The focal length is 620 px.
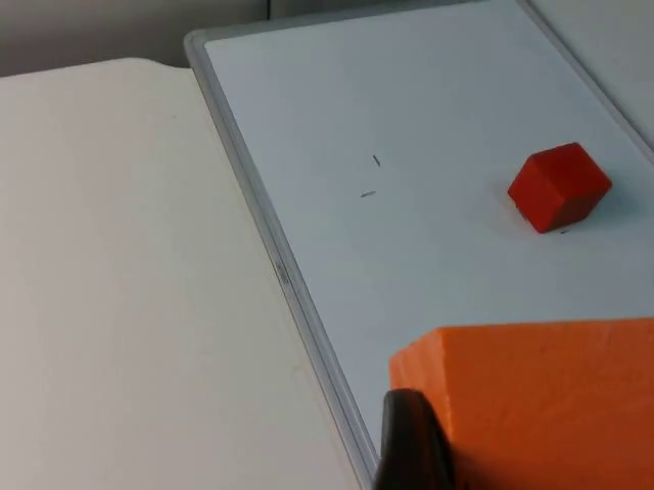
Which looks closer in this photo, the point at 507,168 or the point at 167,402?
the point at 167,402

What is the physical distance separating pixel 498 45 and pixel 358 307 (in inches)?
14.98

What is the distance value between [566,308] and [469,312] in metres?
0.08

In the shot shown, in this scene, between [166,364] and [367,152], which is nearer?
[166,364]

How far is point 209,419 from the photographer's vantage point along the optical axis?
42.5 centimetres

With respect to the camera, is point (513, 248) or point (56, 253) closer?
point (56, 253)

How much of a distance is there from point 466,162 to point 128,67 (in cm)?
33.7

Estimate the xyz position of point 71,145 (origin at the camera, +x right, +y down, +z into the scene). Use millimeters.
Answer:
(-225, -96, 548)

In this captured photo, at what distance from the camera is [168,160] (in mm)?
550

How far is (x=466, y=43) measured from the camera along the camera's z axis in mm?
688

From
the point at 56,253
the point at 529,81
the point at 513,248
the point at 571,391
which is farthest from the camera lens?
the point at 529,81

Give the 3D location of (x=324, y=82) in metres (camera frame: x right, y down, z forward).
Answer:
(-0.006, -0.172, 0.621)

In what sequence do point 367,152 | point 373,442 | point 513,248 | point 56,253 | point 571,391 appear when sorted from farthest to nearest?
point 367,152 > point 513,248 > point 56,253 > point 373,442 > point 571,391

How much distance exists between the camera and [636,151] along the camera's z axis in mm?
619

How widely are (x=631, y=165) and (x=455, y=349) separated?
572 mm

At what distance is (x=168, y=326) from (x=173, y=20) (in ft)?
1.17

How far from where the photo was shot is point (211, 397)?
433 mm

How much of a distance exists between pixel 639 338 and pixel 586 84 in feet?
2.07

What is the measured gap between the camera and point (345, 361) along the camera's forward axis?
45.5cm

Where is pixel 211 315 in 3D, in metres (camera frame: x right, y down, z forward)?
(-0.089, 0.045, 0.468)

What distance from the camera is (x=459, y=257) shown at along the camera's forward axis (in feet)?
1.70

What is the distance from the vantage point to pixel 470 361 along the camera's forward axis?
11.1cm

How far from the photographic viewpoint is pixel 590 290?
20.27 inches
